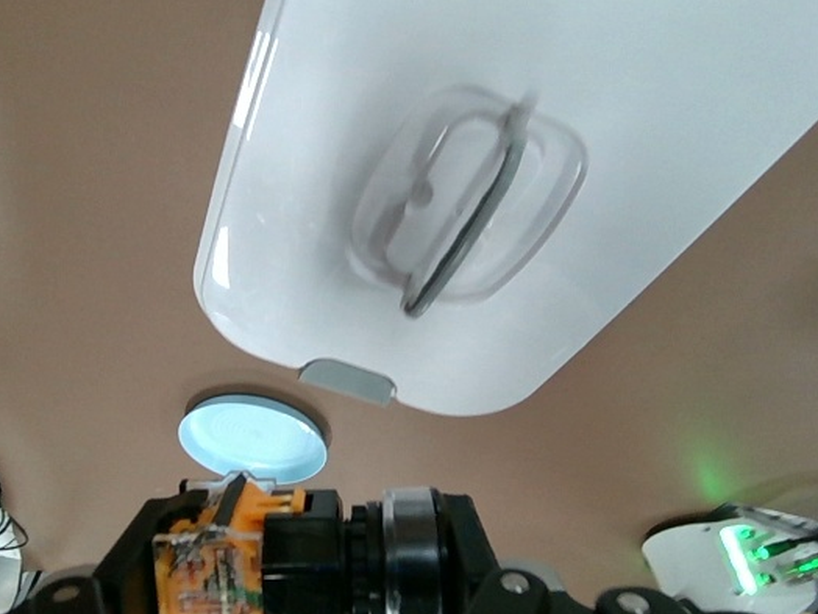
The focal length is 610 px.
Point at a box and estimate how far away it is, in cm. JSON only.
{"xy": [359, 47], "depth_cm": 25.4}
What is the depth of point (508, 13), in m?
0.239
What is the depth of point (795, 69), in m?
0.243
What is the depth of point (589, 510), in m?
0.806
